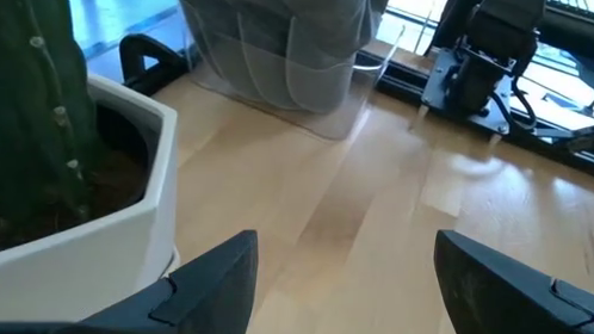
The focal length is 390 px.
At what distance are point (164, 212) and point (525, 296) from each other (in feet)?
0.628

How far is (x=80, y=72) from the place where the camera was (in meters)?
0.189

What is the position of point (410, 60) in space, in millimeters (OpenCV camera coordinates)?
(190, -177, 640)

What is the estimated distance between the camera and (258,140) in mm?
445

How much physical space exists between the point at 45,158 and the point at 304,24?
0.882 feet

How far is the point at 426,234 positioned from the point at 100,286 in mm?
294

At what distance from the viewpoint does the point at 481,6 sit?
464 mm

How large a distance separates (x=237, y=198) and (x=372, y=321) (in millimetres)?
168

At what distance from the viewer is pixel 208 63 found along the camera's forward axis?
19.03 inches

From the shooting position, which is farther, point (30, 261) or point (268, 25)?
point (268, 25)

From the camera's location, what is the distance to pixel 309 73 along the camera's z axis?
42.7 centimetres

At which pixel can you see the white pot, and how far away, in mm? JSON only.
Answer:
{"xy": [60, 239], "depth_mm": 167}

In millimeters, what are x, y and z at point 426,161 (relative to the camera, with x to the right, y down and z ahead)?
(159, -6, 468)

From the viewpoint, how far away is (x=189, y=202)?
0.363 meters

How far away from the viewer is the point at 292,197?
390mm

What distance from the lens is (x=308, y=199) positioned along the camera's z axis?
0.391m

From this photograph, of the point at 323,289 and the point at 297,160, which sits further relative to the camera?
the point at 297,160
